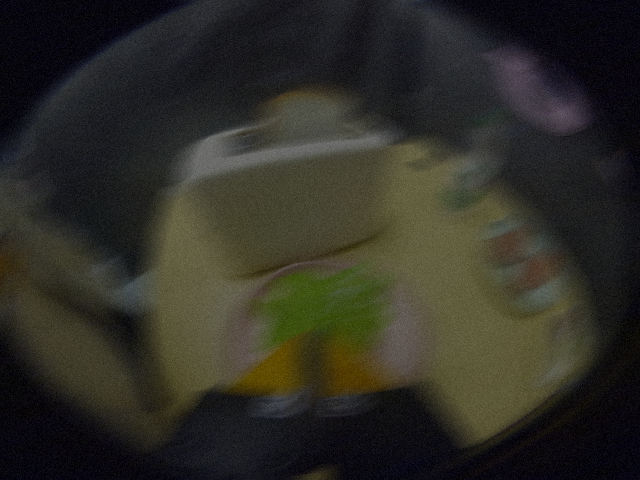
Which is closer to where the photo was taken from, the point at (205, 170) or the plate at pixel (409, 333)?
The point at (205, 170)
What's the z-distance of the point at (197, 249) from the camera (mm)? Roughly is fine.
293 mm
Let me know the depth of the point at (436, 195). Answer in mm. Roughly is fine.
388 mm
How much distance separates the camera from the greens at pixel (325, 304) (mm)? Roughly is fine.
151 mm
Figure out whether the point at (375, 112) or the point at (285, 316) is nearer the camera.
The point at (285, 316)
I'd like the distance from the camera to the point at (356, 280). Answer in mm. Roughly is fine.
165 mm
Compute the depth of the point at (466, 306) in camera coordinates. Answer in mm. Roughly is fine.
231 mm
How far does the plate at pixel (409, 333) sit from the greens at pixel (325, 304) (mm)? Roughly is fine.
114 mm
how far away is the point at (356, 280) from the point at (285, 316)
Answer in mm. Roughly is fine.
63 mm
